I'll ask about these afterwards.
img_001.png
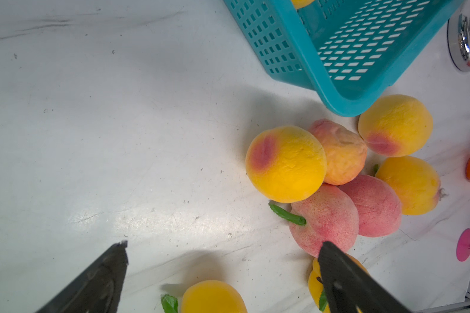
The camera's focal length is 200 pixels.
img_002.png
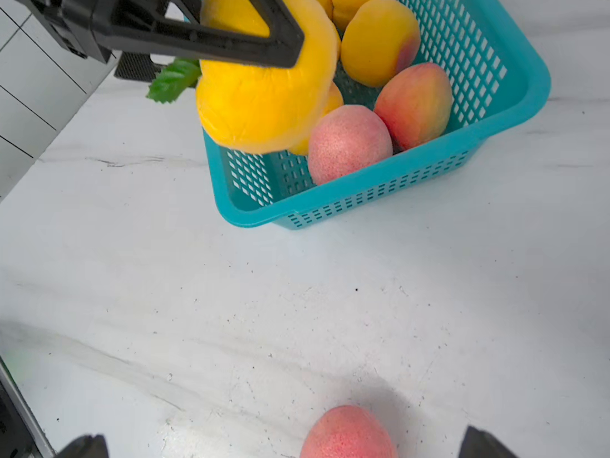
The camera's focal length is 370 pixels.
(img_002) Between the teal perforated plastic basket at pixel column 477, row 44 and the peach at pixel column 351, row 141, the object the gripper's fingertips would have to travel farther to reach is the teal perforated plastic basket.
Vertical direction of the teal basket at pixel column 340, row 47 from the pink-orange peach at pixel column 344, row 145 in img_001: up
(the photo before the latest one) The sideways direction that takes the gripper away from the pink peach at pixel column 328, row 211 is left.
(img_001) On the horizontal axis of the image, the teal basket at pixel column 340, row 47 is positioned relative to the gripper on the right.
